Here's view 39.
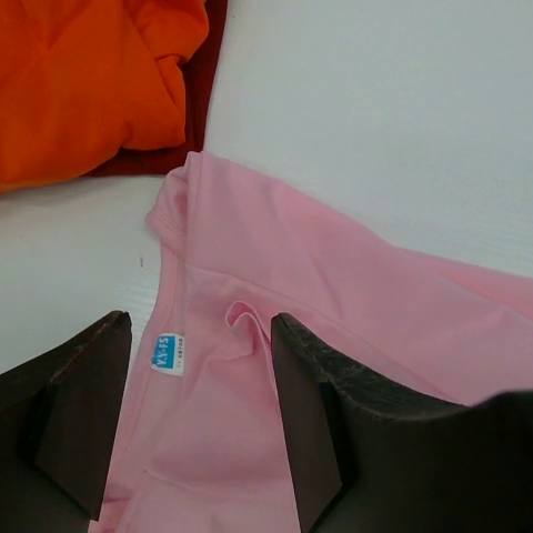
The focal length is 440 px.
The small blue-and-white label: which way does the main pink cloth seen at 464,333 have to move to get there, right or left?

Left

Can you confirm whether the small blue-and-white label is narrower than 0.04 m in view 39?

Yes

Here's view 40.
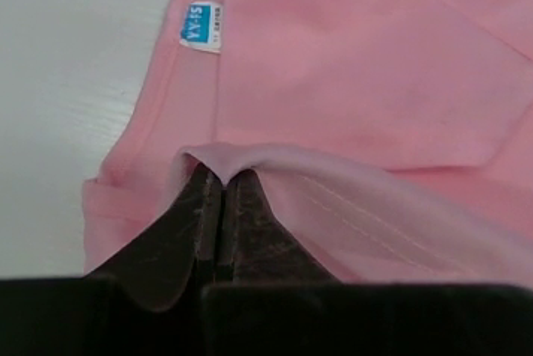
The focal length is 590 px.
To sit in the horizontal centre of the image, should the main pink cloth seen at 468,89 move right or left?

Left

